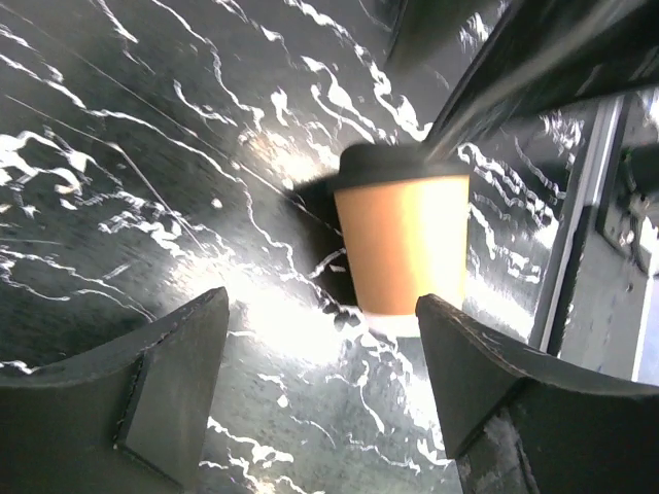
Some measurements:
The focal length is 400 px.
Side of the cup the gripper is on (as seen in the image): left
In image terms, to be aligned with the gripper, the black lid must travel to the left.
